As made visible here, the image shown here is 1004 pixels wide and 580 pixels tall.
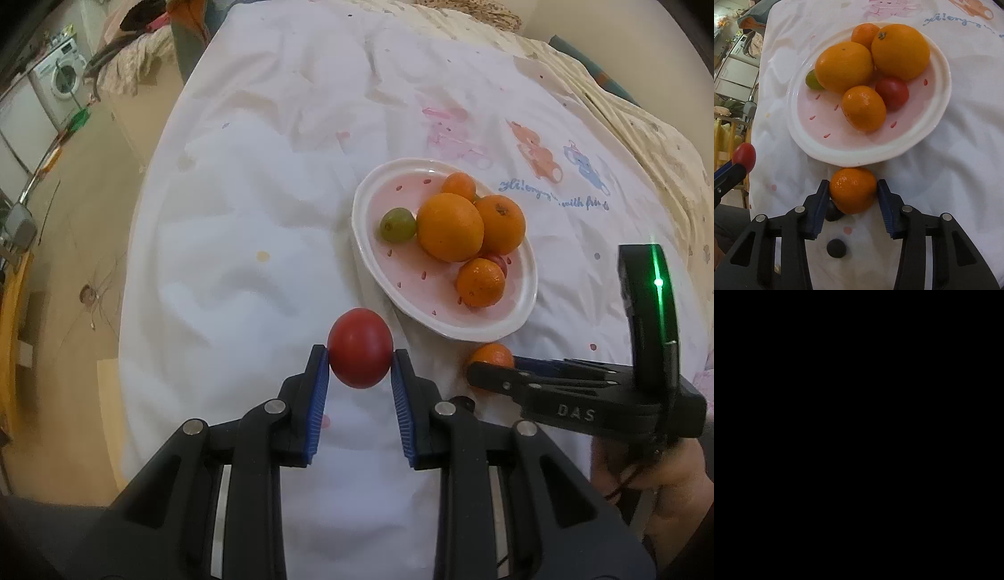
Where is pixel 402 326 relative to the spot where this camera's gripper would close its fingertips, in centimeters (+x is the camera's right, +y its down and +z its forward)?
(3.4, -0.4, 7.7)

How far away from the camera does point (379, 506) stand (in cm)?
14.5

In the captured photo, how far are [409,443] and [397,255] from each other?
7.29 inches

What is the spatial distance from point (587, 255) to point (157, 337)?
1.624ft

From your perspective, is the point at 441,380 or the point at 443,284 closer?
the point at 441,380

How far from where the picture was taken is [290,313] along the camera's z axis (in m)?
0.192

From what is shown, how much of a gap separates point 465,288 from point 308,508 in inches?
8.07

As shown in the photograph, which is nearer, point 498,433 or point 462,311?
point 498,433

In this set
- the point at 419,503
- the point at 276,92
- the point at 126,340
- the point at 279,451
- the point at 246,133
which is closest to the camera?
the point at 279,451

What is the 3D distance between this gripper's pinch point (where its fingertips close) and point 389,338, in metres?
0.018

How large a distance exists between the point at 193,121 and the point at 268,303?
0.815 ft

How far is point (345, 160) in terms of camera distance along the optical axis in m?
0.259

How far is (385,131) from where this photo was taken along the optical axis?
0.290m

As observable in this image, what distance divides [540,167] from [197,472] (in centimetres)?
49.4

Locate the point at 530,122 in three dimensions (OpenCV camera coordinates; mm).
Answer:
(332, -317, 382)

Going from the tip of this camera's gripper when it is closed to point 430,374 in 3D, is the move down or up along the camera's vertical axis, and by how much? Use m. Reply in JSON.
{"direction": "down", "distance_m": 0.034}

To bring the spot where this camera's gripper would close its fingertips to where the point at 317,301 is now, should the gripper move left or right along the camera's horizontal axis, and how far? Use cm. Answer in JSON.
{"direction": "left", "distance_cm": 3.0}

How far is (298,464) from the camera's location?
0.214ft

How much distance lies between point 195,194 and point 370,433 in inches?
9.70

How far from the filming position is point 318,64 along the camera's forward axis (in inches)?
12.77

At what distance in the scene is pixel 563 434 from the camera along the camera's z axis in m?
0.177

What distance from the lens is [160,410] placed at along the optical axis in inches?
5.98

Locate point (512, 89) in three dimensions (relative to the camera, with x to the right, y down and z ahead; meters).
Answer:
(0.348, -0.448, 0.429)

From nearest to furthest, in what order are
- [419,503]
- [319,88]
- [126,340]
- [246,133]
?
[419,503], [126,340], [246,133], [319,88]

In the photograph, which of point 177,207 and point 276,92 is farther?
point 276,92

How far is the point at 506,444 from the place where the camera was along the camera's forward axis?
6.3cm

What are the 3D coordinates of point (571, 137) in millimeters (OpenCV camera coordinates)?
(471, -329, 403)
